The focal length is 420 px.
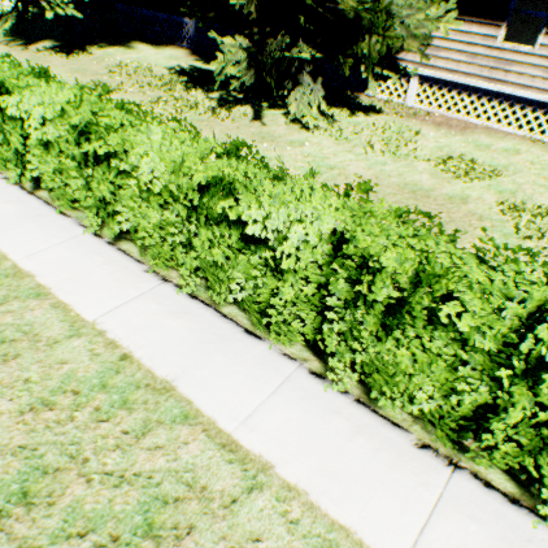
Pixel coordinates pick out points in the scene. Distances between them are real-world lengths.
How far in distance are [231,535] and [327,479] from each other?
0.95m

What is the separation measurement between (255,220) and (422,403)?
227 centimetres

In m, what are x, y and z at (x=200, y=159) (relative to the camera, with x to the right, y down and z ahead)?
(-0.87, -1.32, 5.00)

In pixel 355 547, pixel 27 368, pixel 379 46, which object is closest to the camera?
pixel 355 547

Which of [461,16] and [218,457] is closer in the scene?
[218,457]

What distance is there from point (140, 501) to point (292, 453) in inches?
53.4

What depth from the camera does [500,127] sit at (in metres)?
12.8

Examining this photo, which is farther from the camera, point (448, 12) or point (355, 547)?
point (448, 12)

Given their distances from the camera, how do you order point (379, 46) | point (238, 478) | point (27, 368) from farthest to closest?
1. point (379, 46)
2. point (27, 368)
3. point (238, 478)

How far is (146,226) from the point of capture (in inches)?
208

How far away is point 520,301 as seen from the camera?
325 cm

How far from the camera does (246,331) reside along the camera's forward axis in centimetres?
491

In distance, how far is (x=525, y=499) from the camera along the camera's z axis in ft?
11.5

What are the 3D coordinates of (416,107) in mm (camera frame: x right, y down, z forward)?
(4558, -5292, 14037)

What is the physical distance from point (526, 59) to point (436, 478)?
1223cm

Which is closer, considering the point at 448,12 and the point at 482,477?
the point at 482,477

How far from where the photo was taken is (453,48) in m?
12.7

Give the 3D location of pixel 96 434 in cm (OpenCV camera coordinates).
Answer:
(-163, 148, 365)

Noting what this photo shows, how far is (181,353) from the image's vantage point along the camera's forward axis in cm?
454

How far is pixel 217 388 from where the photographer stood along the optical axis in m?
4.20

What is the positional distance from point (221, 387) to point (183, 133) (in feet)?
10.6

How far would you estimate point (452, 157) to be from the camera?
1041cm

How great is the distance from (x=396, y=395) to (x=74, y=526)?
292 cm
